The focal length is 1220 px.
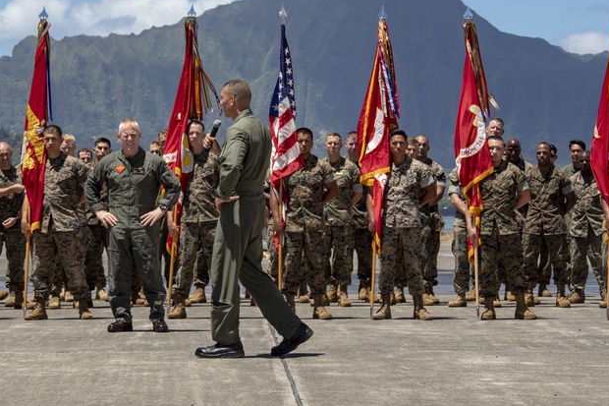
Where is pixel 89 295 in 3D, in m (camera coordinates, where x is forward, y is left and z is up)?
(14.30, 2.52, -1.09)

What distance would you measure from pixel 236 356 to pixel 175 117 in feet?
20.0

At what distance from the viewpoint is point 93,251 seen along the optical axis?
56.3 ft

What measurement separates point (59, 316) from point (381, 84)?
4959 mm

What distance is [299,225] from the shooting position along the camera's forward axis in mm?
14784

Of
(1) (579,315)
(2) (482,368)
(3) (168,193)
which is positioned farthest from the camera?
(1) (579,315)

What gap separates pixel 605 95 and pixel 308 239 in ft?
12.9

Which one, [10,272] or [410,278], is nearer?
[410,278]

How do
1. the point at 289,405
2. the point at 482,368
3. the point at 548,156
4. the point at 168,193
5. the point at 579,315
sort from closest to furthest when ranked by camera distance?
the point at 289,405 < the point at 482,368 < the point at 168,193 < the point at 579,315 < the point at 548,156

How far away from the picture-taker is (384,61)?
15742mm

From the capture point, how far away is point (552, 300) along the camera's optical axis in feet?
61.8

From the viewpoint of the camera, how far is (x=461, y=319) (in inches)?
565

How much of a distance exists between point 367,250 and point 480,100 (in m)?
3.00

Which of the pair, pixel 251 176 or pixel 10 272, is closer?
pixel 251 176

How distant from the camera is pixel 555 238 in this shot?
17746mm

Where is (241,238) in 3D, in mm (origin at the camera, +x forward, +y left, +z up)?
(10136, 527, -294)

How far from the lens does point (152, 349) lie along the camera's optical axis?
10.8 metres

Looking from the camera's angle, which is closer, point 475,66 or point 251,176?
point 251,176

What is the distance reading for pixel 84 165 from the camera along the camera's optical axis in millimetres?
14029

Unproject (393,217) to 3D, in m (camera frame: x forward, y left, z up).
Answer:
(13.76, -1.00, -0.16)

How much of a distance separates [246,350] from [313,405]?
3.25 metres

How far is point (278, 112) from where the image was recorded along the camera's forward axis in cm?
1501

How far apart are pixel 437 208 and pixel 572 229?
1.97 metres
